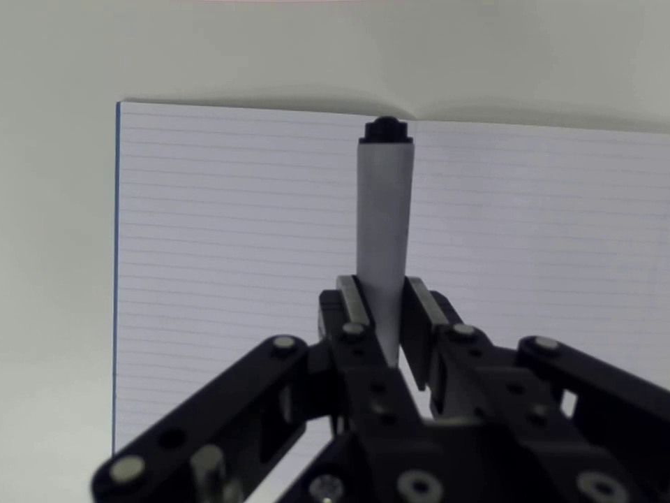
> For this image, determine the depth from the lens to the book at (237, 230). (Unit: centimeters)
28.2 cm
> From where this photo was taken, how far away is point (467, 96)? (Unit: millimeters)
285 mm
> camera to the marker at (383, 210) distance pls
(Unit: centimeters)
15.1 cm
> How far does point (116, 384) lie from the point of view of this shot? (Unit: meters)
0.291 m
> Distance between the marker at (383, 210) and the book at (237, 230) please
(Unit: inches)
5.9 in
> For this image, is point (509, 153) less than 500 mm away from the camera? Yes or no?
Yes
